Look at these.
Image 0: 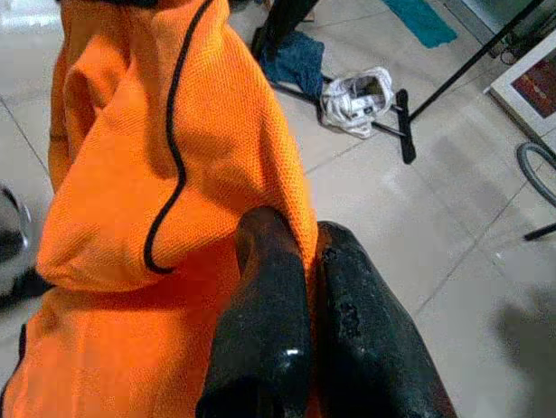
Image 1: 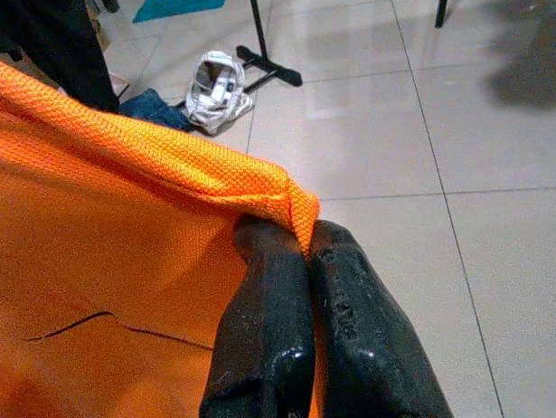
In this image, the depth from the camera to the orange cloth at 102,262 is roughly 4.9 inches.
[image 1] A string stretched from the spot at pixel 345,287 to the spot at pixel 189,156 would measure 1.8 inches.
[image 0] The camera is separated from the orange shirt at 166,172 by 5.1 inches.
